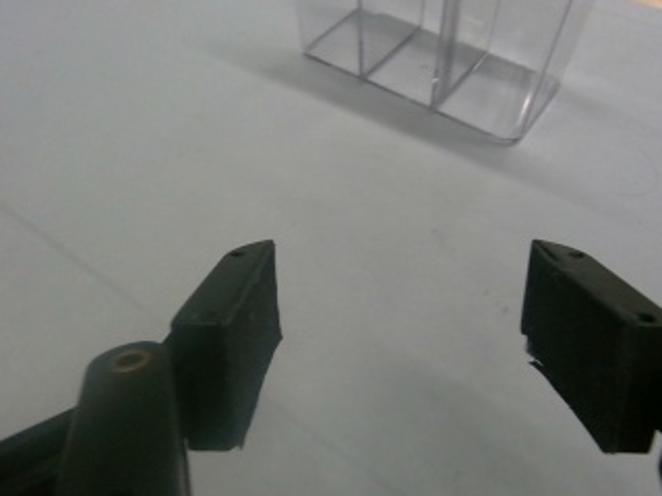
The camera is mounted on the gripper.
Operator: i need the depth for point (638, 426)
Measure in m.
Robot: 0.068 m
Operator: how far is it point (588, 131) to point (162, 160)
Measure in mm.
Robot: 199 mm
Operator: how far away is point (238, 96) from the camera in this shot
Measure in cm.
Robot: 23.4 cm
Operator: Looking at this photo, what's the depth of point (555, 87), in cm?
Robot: 22.1 cm
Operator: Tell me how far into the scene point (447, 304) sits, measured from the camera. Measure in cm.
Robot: 16.1 cm
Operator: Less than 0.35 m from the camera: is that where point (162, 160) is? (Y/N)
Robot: Y
